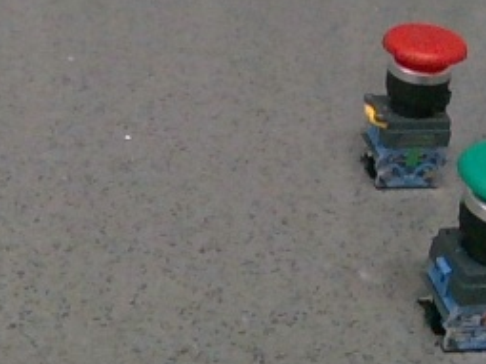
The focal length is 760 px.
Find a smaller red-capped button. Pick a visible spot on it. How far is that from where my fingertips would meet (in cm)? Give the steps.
Where the fingertips would meet: at (223, 248), depth ~ 10.2 cm
Smaller red-capped button: at (427, 50), depth ~ 34.4 cm
Ahead = object depth - fingertip depth = 34.4 - 10.2 = 24.2 cm
Right of the fingertips ~ 11.7 cm
Down from the fingertips ~ -4.6 cm
Distance = sqrt(ahead**2 + right**2 + down**2) = sqrt(24.2**2 + 11.7**2 + (-4.6)**2) = 27.3 cm
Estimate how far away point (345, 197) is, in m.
0.37
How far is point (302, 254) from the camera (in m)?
0.33
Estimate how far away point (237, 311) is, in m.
0.30
